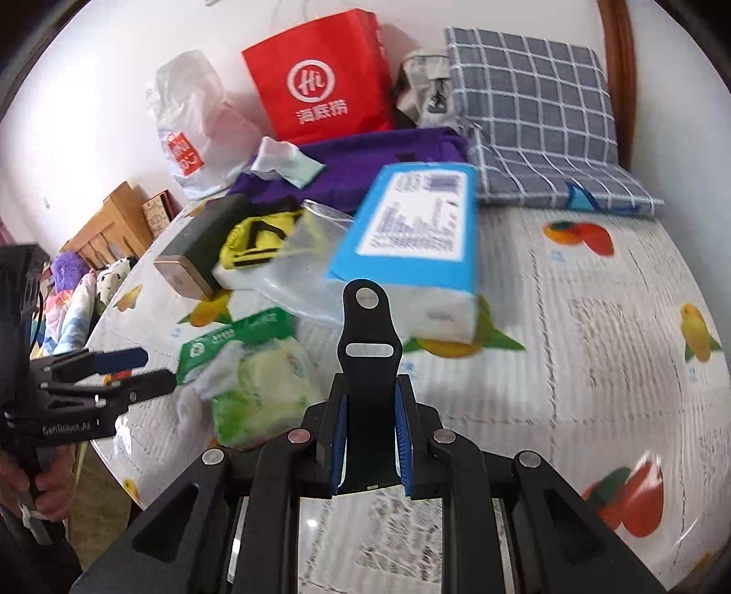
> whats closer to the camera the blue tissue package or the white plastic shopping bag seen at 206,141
blue tissue package
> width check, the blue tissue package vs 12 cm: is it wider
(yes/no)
No.
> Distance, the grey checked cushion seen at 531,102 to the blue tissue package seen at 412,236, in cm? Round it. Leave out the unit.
33
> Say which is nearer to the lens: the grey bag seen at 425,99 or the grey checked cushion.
grey checked cushion
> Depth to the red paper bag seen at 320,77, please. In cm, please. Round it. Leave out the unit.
35
